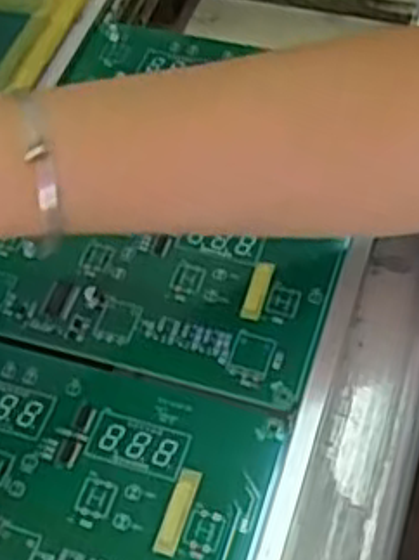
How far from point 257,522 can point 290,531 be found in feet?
0.054

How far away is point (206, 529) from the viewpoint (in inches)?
14.90

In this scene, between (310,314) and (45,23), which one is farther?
(45,23)

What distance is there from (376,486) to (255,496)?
47 millimetres

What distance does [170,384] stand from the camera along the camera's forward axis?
41.7 cm

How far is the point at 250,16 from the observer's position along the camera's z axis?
2.332 ft

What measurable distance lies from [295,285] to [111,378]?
91mm

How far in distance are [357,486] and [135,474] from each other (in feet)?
0.286

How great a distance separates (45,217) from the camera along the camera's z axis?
339 millimetres

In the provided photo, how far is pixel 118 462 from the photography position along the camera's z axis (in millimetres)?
397

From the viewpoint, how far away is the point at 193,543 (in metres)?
0.376

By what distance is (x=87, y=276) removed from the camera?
452 mm

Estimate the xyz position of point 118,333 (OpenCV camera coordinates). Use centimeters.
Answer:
(-4.0, 2.3, 43.2)

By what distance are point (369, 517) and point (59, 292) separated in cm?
17.2

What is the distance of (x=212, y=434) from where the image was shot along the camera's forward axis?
0.401 metres

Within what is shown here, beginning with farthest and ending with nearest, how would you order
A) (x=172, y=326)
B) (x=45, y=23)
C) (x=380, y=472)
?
(x=45, y=23) → (x=172, y=326) → (x=380, y=472)

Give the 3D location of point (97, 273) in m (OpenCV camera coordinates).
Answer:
(-0.051, -0.003, 0.452)

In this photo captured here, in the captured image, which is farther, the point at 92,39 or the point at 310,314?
the point at 92,39

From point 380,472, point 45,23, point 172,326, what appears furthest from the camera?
point 45,23

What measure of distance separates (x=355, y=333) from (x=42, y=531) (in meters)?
0.147

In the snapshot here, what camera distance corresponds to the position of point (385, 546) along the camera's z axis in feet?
1.183

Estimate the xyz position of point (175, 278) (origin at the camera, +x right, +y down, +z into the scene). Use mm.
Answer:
(-15, -1, 446)
